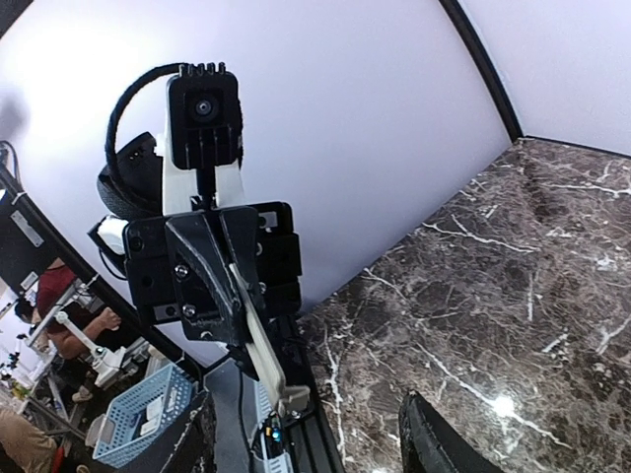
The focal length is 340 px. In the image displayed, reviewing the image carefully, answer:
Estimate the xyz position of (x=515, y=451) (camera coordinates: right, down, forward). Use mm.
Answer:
(227, 233, 267)

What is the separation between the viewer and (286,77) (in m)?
0.61

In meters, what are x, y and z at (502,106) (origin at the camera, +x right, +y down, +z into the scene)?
(0.492, -0.327, 0.707)

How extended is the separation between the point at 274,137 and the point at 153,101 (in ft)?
0.83

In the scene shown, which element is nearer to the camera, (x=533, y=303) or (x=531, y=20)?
(x=533, y=303)

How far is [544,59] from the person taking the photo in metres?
0.50

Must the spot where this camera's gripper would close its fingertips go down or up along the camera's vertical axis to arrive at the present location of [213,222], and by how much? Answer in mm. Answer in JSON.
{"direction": "up", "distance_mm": 59}

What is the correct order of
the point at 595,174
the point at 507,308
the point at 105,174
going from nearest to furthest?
the point at 105,174 → the point at 507,308 → the point at 595,174

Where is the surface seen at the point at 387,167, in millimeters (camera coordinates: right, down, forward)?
(177, -153, 710)

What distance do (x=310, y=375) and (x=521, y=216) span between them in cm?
47.8

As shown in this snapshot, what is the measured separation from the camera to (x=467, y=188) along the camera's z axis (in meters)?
0.69

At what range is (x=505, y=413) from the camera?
310 mm

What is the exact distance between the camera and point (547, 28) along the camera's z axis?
43.7 cm

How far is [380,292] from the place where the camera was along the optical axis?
0.63m

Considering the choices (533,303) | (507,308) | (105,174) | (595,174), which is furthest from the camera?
(595,174)

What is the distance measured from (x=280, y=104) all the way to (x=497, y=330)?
1.791ft

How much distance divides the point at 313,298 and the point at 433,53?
0.63m

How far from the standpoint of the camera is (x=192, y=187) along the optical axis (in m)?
0.19

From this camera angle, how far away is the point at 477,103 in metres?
0.71

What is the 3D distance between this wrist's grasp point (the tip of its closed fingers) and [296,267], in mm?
117

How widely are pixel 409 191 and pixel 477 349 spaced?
0.42m

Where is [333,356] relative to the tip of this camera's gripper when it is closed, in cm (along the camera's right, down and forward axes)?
(4.8, 16.0, 48.1)

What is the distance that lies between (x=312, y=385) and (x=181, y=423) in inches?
20.29

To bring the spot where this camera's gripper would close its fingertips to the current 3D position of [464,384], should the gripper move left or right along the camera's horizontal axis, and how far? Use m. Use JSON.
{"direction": "right", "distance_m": 0.205}

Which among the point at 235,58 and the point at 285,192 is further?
the point at 285,192

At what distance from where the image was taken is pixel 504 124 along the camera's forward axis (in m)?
0.74
